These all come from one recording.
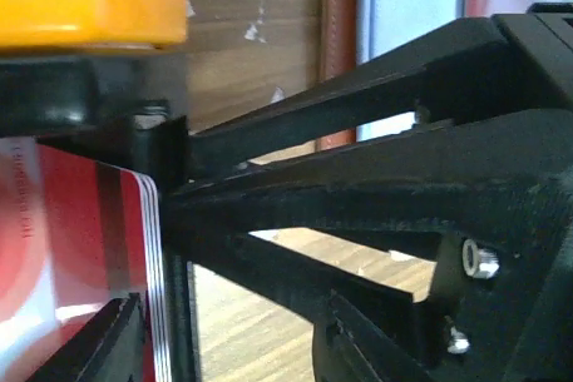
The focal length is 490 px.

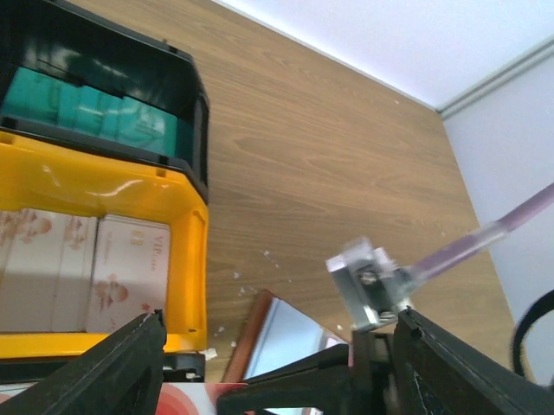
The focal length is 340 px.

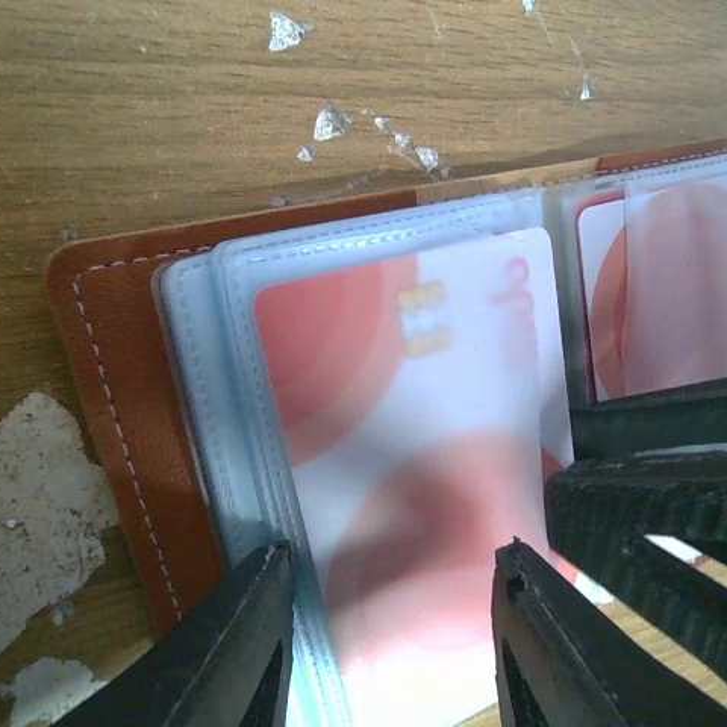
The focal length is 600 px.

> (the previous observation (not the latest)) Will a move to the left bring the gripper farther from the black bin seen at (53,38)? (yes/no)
No.
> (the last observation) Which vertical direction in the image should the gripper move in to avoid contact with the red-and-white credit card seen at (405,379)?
Down.
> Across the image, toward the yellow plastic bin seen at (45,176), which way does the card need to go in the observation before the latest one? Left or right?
Left.
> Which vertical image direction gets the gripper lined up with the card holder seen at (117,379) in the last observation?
Up.
